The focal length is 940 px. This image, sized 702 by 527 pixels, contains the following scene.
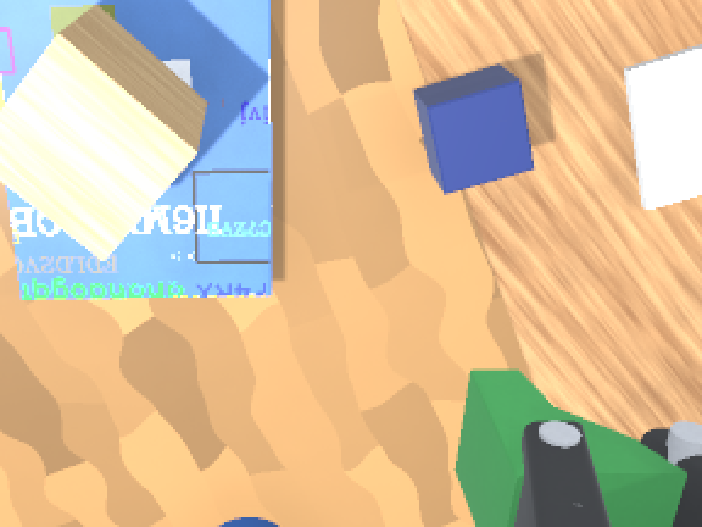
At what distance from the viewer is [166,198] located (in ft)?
1.46

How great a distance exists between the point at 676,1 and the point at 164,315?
28.5 centimetres

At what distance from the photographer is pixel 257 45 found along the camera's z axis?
42.5cm

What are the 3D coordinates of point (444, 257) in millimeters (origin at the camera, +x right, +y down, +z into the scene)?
(47, -2, 495)

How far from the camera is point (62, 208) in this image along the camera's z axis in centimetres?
34.9

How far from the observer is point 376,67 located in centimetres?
45.7

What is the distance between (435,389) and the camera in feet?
1.71

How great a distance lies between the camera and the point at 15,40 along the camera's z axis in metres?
0.41

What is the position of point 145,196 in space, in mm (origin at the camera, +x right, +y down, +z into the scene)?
(-77, -25, 351)

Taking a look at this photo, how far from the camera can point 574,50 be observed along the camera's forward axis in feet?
1.53

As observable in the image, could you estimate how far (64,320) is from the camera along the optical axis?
0.49 metres
